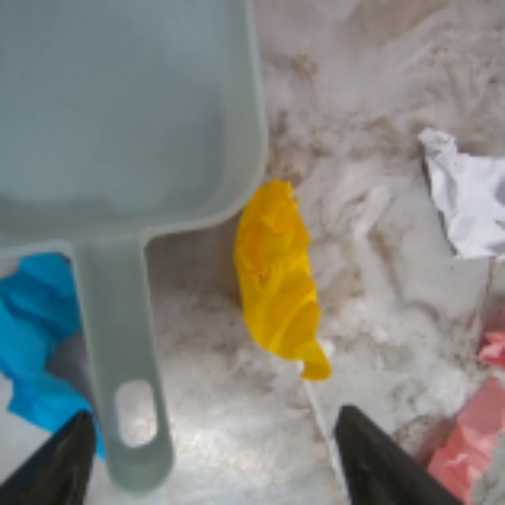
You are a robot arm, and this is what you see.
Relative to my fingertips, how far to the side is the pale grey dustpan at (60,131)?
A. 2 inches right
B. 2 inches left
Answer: B. 2 inches left
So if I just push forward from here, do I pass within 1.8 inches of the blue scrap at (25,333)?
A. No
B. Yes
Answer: A. No
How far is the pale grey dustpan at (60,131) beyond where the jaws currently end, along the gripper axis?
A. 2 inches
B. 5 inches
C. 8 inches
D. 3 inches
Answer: A. 2 inches
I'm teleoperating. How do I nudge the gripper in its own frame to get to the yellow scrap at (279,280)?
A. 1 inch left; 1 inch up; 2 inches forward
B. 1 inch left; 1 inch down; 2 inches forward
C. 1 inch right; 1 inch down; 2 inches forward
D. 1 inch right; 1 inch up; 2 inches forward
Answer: D. 1 inch right; 1 inch up; 2 inches forward
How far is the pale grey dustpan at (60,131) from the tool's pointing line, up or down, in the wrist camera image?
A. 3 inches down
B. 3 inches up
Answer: B. 3 inches up
